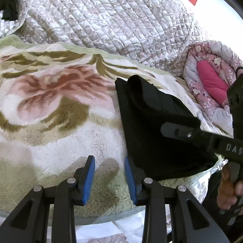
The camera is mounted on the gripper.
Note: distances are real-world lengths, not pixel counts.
Q: Determine the distance from the spot at pixel (120, 207) to the spot at pixel (79, 112).
A: around 0.138 metres
Q: Camera distance of the spot at pixel (60, 221)?
A: around 0.034 metres
Q: From this vantage point, how far off is the black pants at (155, 127)?
A: around 0.163 metres
Q: is the spot at pixel (49, 189) nearer to camera compared to the flowered fleece blanket at (39, 105)
A: yes
Q: Estimate how far the black pants at (155, 127) lies from the spot at pixel (37, 101) in the physical scene.
A: around 0.192 metres
